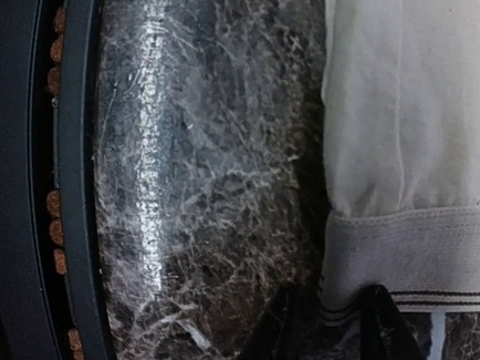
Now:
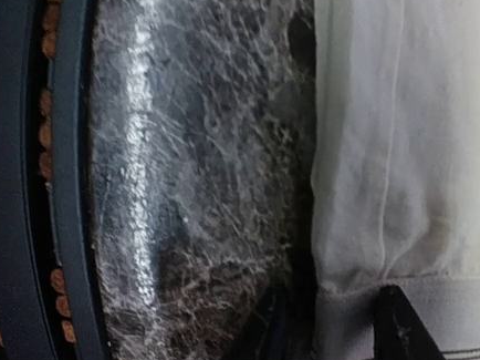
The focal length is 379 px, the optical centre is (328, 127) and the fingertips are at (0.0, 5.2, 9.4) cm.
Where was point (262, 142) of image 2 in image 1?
[271, 48]
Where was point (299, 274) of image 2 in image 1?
[305, 190]
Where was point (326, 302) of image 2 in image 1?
[338, 226]
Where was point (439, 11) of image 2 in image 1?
out of view
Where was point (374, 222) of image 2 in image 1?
[389, 134]
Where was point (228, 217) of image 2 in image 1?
[234, 124]
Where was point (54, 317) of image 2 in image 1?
[47, 244]
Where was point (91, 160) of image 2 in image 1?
[99, 67]
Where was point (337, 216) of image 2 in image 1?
[350, 124]
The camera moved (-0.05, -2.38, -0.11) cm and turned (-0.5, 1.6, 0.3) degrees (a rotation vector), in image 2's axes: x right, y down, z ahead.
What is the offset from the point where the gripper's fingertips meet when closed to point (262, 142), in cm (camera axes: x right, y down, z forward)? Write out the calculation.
In image 1: (271, 48)
Lens distortion: small
With the camera's turn undone = (271, 48) rotated by (0.5, -1.6, -0.3) degrees = (260, 44)
Shift in y = 44 - 142 = -98 px
Pixels from centre = 44 - 127 = -83 px
Depth = (focal length * move down - pixels from centre * move ahead) / shift = (379 * (-2.38) - (-83) * (-0.11)) / (-98) = (-902.02 - 9.13) / (-98) = -911.15 / (-98) = 9.3 cm
Right of the camera = (x - centre x) * depth / focal length = (262 - 328) * 9.3 / 379 = -1.6 cm
Down from the camera = (y - centre y) * depth / focal length = (142 - 127) * 9.3 / 379 = 0.4 cm
Offset = (right, down, depth) - fingertips = (-1.6, 0.4, 9.3) - (0.0, 5.2, 9.4) = (-1.6, -4.8, -0.1) cm
Between the fingers? no
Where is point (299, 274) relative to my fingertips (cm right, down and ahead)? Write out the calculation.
In image 1: (305, 190)
Lens distortion: small
With the camera's turn undone = (305, 190) rotated by (0.5, -1.6, -0.3) degrees = (295, 187)
Shift in y = 187 - 274 = -87 px
Pixels from centre = 187 - 127 = 60 px
Depth = (focal length * move down - pixels from centre * move ahead) / shift = (379 * (-2.38) - 60 * (-0.11)) / (-87) = (-902.02 - (-6.6)) / (-87) = -895.42 / (-87) = 10.3 cm
Right of the camera ~ -0.8 cm
Down from the camera ~ 4.2 cm
Offset = (right, down, depth) - fingertips = (-0.8, 4.2, 10.3) - (0.0, 5.2, 9.4) = (-0.8, -1.0, 0.9) cm
Between the fingers? maybe
